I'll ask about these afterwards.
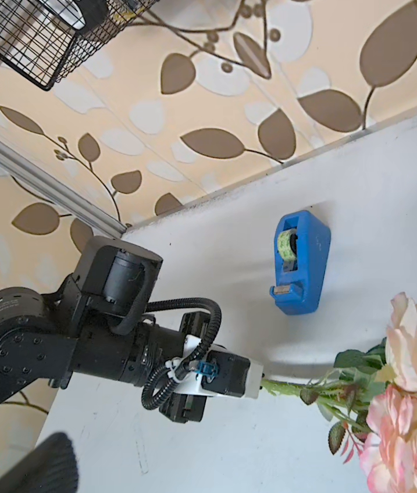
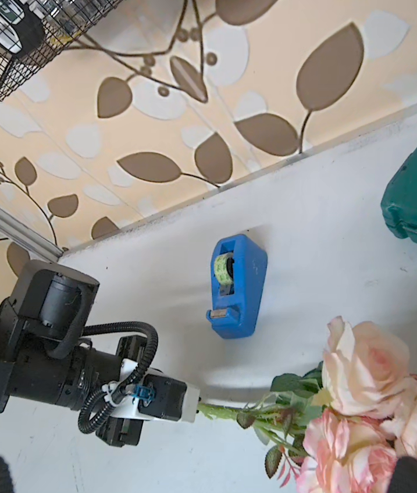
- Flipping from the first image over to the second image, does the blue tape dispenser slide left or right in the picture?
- left
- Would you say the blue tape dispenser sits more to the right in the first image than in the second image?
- yes
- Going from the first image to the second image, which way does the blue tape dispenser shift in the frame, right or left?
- left
